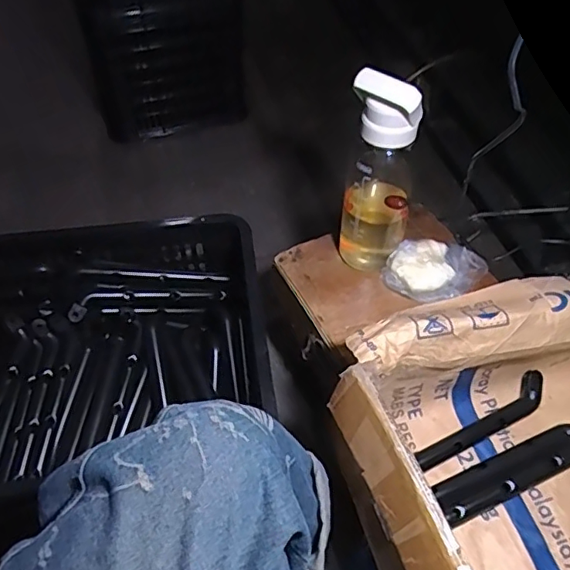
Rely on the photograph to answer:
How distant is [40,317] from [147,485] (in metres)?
0.401

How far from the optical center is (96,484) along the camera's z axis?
0.412 m

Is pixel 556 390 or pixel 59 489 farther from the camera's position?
pixel 556 390

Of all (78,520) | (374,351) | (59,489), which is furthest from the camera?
(374,351)

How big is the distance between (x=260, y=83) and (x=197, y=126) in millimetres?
192

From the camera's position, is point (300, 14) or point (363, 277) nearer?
point (363, 277)

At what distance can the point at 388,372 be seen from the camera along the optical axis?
22.80 inches

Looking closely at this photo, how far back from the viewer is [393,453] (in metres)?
0.505

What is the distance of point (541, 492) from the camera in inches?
24.04

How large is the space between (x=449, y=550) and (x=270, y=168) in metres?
0.983

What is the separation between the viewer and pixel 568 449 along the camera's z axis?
0.627 meters

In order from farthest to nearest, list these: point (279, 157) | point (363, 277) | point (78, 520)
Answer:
1. point (279, 157)
2. point (363, 277)
3. point (78, 520)

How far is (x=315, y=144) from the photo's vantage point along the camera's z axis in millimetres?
1263

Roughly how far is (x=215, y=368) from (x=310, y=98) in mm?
1001

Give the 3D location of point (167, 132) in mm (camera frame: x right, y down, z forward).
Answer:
(-284, -370, 1343)

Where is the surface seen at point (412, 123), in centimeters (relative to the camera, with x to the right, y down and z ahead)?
(14.2, -18.0, 61.8)

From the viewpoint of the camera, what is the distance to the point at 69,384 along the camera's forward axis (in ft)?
2.298

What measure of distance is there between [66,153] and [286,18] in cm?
66.5

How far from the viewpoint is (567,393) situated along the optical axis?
674mm

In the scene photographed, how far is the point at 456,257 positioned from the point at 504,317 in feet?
0.568

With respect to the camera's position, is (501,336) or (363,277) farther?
(363,277)

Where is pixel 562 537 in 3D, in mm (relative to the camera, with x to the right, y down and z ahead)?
(292, 265, 582)

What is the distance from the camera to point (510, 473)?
0.606 metres
